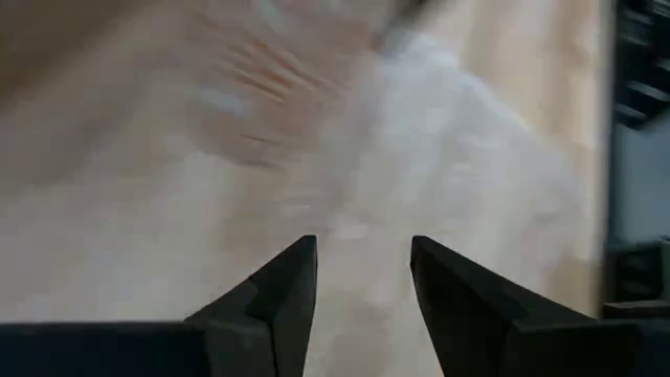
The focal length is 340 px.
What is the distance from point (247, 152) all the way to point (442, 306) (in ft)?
0.672

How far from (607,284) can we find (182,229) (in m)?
0.310

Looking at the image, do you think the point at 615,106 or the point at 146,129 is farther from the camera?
the point at 615,106

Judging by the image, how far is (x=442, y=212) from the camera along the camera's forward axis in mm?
258

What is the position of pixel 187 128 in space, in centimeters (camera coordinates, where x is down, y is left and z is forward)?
(-4.8, 11.4, 25.6)

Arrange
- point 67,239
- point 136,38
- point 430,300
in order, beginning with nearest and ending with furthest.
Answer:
point 430,300 < point 67,239 < point 136,38

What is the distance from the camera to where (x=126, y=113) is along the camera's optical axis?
254mm

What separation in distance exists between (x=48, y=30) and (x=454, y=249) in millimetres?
317

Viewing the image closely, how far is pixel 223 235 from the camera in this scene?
0.742 ft

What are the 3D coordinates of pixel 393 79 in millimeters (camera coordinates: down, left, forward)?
(-103, -50, 309)

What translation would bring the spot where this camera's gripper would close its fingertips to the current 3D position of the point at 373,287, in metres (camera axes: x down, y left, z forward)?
(0.045, -0.013, 0.116)

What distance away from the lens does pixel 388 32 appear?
33.5 cm

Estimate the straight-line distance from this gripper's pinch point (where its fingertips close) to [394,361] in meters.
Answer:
0.133

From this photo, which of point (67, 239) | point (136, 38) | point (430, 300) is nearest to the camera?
point (430, 300)

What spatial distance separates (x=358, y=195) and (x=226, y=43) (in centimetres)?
18.1

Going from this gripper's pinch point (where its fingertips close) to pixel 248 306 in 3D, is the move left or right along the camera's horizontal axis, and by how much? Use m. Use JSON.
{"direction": "left", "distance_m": 0.026}

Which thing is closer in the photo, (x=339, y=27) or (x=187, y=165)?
(x=187, y=165)

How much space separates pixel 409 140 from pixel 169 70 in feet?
0.678

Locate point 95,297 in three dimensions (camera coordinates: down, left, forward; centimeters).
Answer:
(6.3, 14.3, 19.9)

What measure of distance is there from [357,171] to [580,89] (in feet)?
0.852

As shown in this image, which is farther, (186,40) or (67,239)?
(186,40)

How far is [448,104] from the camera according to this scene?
306 mm

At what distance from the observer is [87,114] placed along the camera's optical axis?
24.9cm

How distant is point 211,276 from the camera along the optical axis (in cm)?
21.4

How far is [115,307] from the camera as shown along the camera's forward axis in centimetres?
19.8

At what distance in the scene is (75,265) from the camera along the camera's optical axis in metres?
0.204

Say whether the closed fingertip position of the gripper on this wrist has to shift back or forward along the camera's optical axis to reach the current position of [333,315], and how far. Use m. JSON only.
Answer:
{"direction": "forward", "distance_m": 0.105}
